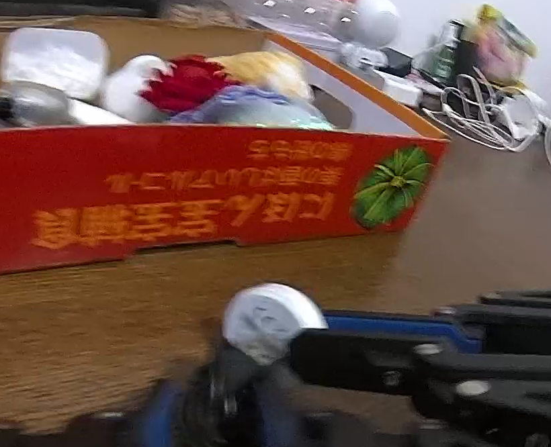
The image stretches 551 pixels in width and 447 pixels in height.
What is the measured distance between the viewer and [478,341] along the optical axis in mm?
157

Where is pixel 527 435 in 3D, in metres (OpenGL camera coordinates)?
(0.058, -0.046, -0.095)

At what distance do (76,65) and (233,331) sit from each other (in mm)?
214

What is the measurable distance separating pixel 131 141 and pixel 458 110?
0.668 m

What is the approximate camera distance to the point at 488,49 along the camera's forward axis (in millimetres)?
831

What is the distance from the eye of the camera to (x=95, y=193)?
0.192m

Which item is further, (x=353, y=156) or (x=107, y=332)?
(x=353, y=156)

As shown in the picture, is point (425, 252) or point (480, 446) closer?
point (480, 446)

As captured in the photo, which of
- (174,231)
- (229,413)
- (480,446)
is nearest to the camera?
(480,446)

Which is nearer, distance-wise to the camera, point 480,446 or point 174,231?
point 480,446

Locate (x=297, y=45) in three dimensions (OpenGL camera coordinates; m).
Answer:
(0.021, 0.154, -0.414)

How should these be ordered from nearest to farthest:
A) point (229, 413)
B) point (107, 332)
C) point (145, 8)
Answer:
point (229, 413), point (107, 332), point (145, 8)

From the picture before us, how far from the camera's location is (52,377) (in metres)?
0.159

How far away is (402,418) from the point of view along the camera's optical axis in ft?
0.618

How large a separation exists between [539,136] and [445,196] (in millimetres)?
563

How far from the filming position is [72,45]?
289 mm

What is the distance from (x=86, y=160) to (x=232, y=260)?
9.5 cm

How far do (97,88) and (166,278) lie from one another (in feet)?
0.501

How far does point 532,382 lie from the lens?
0.105 metres

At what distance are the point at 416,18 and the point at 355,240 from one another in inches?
24.83

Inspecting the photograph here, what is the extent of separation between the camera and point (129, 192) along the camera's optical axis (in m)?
0.201

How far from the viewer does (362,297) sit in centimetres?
25.3

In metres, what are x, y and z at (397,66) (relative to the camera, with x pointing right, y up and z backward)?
(0.194, 0.248, -0.741)
